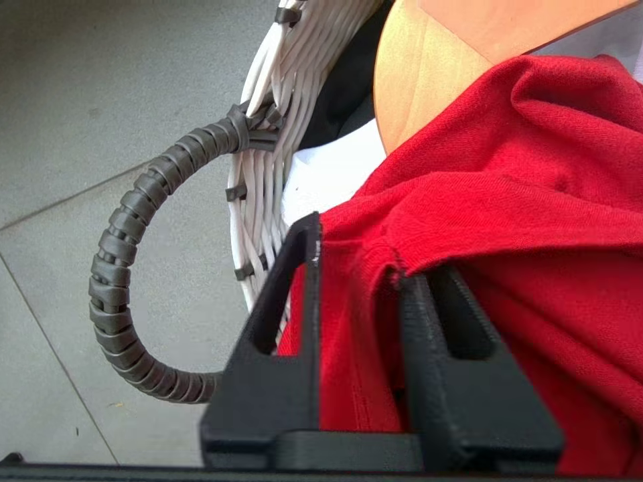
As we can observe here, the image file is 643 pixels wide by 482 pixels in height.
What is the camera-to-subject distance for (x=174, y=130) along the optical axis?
559 mm

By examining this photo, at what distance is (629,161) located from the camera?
0.138 m

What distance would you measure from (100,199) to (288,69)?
509 millimetres

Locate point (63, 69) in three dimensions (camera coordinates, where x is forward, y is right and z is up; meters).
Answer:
(0.547, -0.326, 0.216)

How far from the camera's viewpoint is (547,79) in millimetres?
150

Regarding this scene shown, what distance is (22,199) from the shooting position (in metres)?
0.617

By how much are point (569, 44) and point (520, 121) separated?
0.032 meters

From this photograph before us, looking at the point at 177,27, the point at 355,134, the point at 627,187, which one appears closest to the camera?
the point at 627,187

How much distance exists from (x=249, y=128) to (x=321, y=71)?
0.165ft

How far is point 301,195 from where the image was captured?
0.212 metres

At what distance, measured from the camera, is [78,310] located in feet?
2.184

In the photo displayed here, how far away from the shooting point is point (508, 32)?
154mm

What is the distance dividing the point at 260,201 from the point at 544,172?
12.0 cm

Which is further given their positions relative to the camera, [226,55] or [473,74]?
[226,55]

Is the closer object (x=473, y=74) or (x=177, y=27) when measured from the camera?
(x=473, y=74)

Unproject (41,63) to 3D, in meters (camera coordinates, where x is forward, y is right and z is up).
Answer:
(0.548, -0.355, 0.224)

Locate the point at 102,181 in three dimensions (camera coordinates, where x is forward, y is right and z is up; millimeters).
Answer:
(593, -300, 82)

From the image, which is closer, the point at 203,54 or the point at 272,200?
the point at 272,200

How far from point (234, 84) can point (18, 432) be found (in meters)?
0.725

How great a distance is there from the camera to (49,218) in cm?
62.0

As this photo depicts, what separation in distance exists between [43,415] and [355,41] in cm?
82.8

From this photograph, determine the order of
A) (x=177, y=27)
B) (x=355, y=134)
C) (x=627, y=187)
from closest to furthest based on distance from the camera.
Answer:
(x=627, y=187)
(x=355, y=134)
(x=177, y=27)

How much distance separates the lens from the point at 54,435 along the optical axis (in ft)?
2.475
